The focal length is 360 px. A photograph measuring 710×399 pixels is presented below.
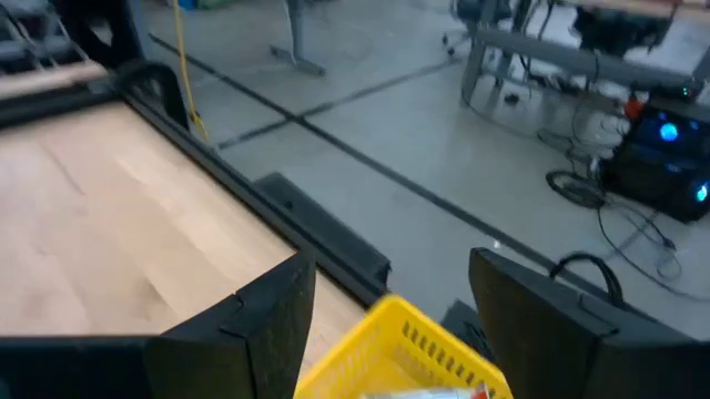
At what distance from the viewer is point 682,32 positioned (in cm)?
235.8

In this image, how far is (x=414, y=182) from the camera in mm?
1855

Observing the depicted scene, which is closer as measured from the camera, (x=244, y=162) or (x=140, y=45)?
(x=244, y=162)

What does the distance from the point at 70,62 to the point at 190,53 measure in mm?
1446

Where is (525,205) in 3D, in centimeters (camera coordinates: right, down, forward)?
(82.8, 2.0, 175.4)

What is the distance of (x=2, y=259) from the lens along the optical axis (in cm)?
31.0

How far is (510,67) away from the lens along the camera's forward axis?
2606 mm

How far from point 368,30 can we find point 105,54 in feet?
8.748

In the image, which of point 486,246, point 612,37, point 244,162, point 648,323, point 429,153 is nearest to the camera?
point 648,323

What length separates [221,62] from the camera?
116.55 inches

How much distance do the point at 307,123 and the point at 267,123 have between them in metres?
0.247

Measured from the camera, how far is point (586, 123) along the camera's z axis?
2.440 metres

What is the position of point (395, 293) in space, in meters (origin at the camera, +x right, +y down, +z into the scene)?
(0.143, 0.337, 1.320)

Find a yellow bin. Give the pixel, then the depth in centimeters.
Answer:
[423,349], 23.5 centimeters

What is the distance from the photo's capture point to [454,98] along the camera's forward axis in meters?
2.700

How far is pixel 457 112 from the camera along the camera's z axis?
250.5 centimetres

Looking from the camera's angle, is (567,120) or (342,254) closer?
(342,254)

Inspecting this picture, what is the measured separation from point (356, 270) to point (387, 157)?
5.735 ft
